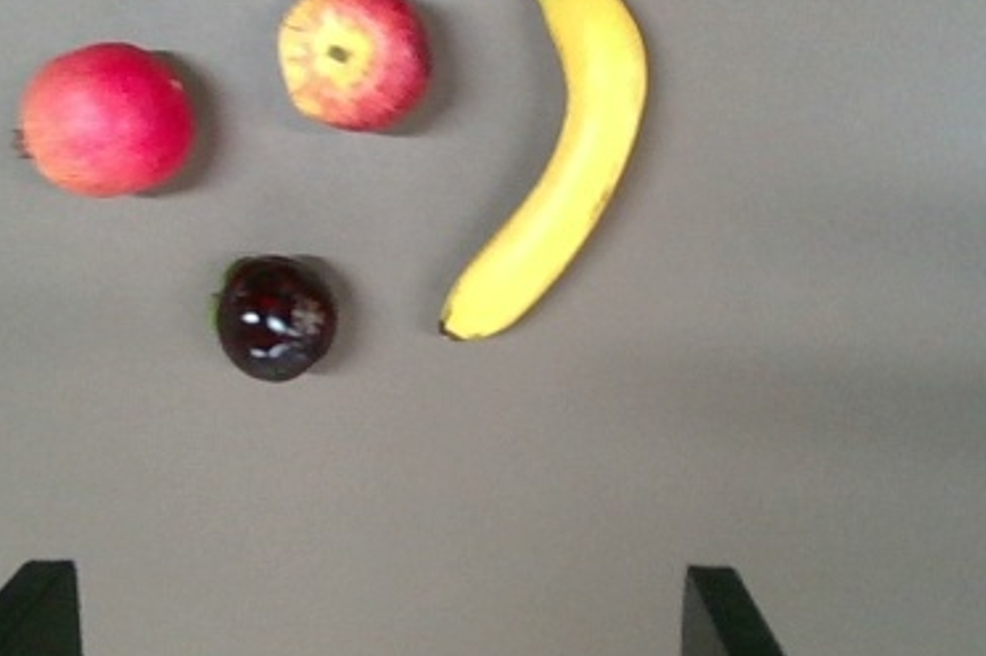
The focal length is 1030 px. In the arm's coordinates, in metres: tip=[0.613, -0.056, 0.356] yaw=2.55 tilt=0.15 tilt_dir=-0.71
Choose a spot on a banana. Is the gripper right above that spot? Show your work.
Banana: pixel (522, 260)
Spot straight below the gripper: (525, 310)
Error right in the picture ≈ 0.000 m
Error up in the picture ≈ 0.025 m
Picture right, in the arm's axes = (cos(yaw), sin(yaw)) = (cos(2.55), sin(2.55)) = (-0.830, 0.558)
Picture up, in the arm's axes = (-sin(yaw), cos(yaw)) = (-0.558, -0.830)
Move = error right × picture right + error up × picture up = 0.000 × (-0.830, 0.558) + 0.025 × (-0.558, -0.830) = (-0.014, -0.021) m
Goal = tip + move = (0.613, -0.056) + (-0.014, -0.021) = (0.599, -0.077) m
Length of the move = √((-0.014)² + (-0.021)²) = 0.025 m
Lined up (within 0.02 m)? 0.025 ≥ 0.02, so no
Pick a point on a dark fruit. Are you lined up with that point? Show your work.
Dark fruit: pixel (273, 318)
Spot straight below the gripper: (525, 310)
Error right in the picture ≈ -0.118 m
Error up in the picture ≈ -0.001 m
Picture right, in the arm's axes = (cos(yaw), sin(yaw)) = (cos(2.55), sin(2.55)) = (-0.830, 0.558)
Picture up, in the arm's axes = (-sin(yaw), cos(yaw)) = (-0.558, -0.830)
Move = error right × picture right + error up × picture up = -0.118 × (-0.830, 0.558) + (-0.001) × (-0.558, -0.830) = (0.098, -0.065) m
Goal = tip + move = (0.613, -0.056) + (0.098, -0.065) = (0.711, -0.121) m
Length of the move = √(0.098² + (-0.065)²) = 0.118 m
Lined up (within 0.02 m)? 0.118 ≥ 0.02, so no
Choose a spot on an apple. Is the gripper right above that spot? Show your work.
Apple: pixel (350, 41)
Spot straight below the gripper: (525, 310)
Error right in the picture ≈ -0.072 m
Error up in the picture ≈ 0.126 m
Picture right, in the arm's axes = (cos(yaw), sin(yaw)) = (cos(2.55), sin(2.55)) = (-0.830, 0.558)
Picture up, in the arm's axes = (-sin(yaw), cos(yaw)) = (-0.558, -0.830)
Move = error right × picture right + error up × picture up = -0.072 × (-0.830, 0.558) + 0.126 × (-0.558, -0.830) = (-0.011, -0.145) m
Goal = tip + move = (0.613, -0.056) + (-0.011, -0.145) = (0.602, -0.201) m
Length of the move = √((-0.011)² + (-0.145)²) = 0.145 m
Lined up (within 0.02 m)? 0.145 ≥ 0.02, so no
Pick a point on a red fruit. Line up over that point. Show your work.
Red fruit: pixel (104, 112)
Spot straight below the gripper: (525, 310)
Error right in the picture ≈ -0.188 m
Error up in the picture ≈ 0.099 m
Picture right, in the arm's axes = (cos(yaw), sin(yaw)) = (cos(2.55), sin(2.55)) = (-0.830, 0.558)
Picture up, in the arm's axes = (-sin(yaw), cos(yaw)) = (-0.558, -0.830)
Move = error right × picture right + error up × picture up = -0.188 × (-0.830, 0.558) + 0.099 × (-0.558, -0.830) = (0.101, -0.187) m
Goal = tip + move = (0.613, -0.056) + (0.101, -0.187) = (0.714, -0.243) m
Length of the move = √(0.101² + (-0.187)²) = 0.213 m
Lined up already (within 0.02 m)? 0.213 ≥ 0.02, so no
